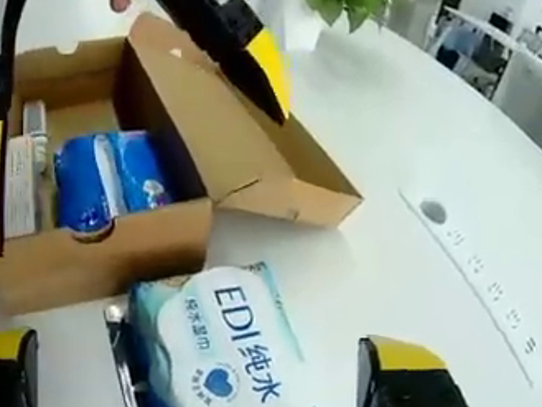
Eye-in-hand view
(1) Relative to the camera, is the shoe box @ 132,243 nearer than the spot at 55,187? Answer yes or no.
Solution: Yes.
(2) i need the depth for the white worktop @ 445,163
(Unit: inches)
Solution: 19.4in.
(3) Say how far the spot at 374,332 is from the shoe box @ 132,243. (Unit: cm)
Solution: 20.9cm.
